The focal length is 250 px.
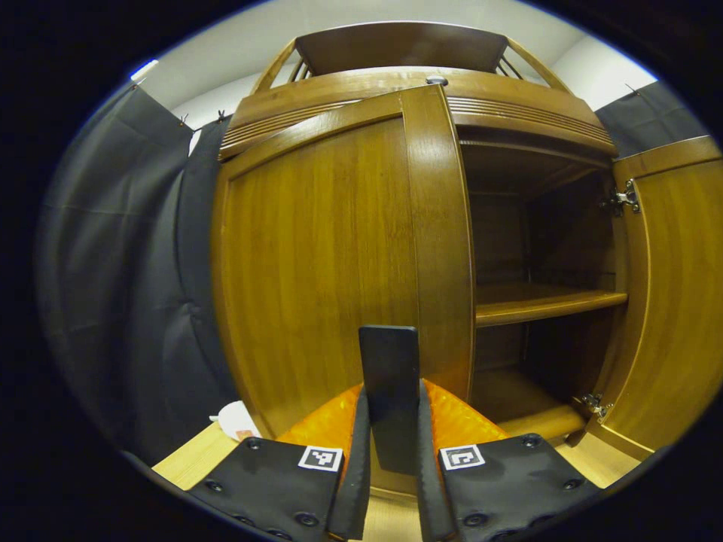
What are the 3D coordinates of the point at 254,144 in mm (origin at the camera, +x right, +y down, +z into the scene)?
(-138, -177, 242)

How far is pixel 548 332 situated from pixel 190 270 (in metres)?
1.225

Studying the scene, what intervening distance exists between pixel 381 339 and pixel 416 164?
0.457 feet

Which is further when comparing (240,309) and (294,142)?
(240,309)

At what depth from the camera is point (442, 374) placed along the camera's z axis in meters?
0.152

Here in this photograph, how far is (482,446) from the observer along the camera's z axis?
55 millimetres

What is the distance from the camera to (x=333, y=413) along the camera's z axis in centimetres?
10.3

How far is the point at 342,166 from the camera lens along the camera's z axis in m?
0.187

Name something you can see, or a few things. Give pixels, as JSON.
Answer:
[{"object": "shoe cabinet", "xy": [425, 82]}]

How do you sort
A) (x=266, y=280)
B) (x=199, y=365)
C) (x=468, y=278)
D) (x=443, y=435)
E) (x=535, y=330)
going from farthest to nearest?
(x=199, y=365)
(x=535, y=330)
(x=266, y=280)
(x=468, y=278)
(x=443, y=435)

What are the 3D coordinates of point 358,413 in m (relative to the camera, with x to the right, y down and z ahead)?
(-0.004, 0.082, 0.103)

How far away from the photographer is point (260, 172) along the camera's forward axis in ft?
0.755

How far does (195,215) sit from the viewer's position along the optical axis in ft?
2.733

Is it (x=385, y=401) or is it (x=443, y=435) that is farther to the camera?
(x=385, y=401)

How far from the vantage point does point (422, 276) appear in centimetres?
16.3

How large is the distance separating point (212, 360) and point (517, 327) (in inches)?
43.74

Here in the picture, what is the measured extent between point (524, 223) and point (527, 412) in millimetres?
520

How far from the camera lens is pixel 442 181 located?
15.3cm
